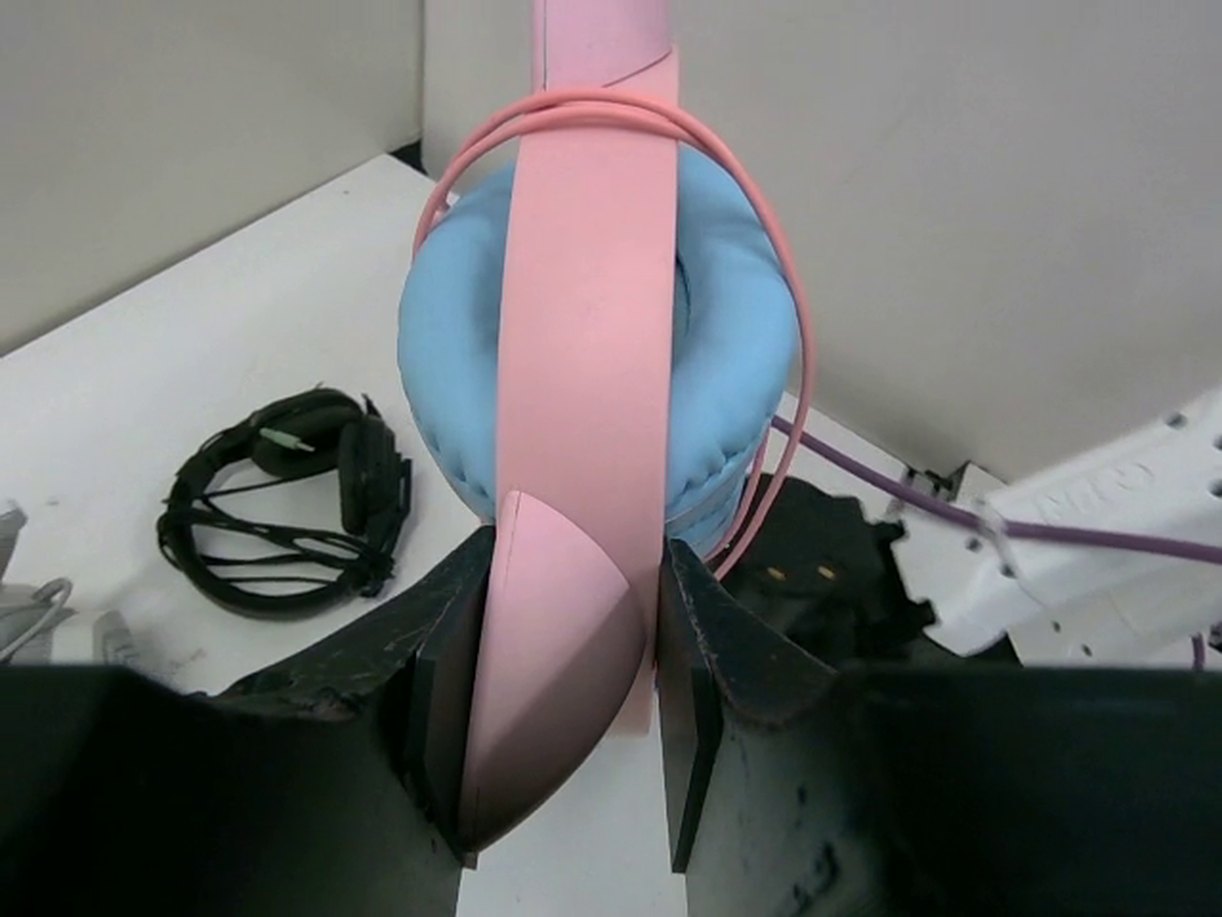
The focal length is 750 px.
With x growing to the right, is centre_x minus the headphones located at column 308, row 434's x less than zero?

no

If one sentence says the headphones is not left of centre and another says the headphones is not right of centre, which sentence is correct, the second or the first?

the second

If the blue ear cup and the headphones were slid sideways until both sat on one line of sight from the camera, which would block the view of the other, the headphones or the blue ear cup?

the blue ear cup

